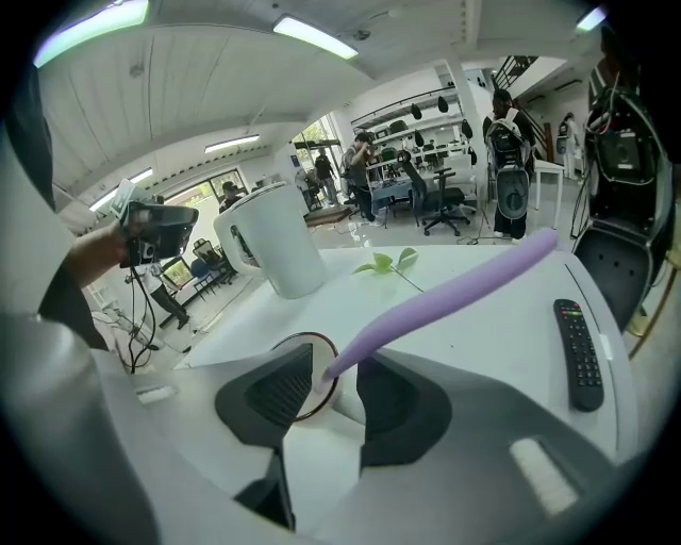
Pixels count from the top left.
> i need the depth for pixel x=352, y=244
About 2490 mm.
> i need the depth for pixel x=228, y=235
About 322 mm.
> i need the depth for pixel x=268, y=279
About 373 mm.
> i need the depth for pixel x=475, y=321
About 174 mm.
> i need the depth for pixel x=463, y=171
About 1727 mm.
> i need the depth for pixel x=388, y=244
About 2071 mm.
